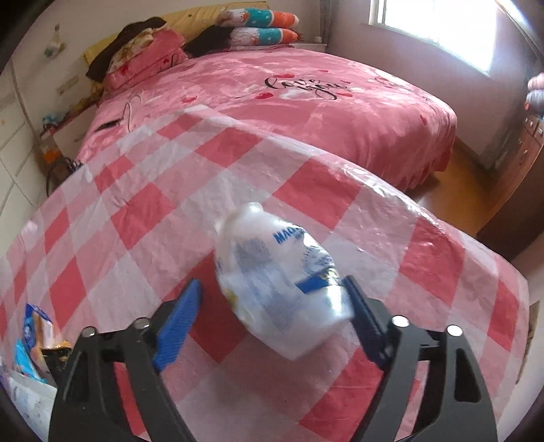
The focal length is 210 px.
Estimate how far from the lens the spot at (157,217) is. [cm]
15.7 cm.
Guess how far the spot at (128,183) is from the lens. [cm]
18.6 cm.
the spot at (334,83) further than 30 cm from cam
Yes.
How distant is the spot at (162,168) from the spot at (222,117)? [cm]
12.1 cm.
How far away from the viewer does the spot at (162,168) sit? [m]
0.195 m.
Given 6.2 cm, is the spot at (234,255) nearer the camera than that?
No.
